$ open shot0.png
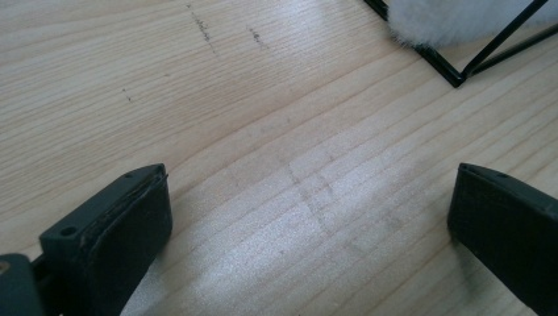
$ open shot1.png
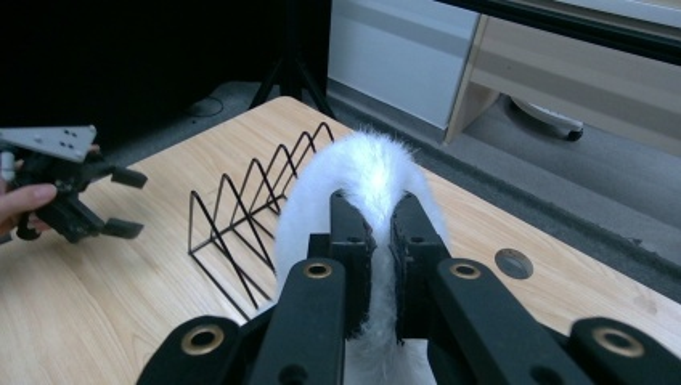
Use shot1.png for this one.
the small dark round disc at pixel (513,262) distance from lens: 46.2 cm
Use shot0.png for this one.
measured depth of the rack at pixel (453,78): 12.0 cm
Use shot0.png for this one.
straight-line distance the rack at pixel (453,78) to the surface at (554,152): 4.6 cm
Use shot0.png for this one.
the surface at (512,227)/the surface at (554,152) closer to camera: The surface at (512,227)
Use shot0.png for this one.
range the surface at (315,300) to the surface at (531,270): 5.4 cm
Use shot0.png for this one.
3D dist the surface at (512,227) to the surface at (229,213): 7.8 cm
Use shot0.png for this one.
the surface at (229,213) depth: 9.8 cm
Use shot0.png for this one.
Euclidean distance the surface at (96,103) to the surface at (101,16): 5.5 cm
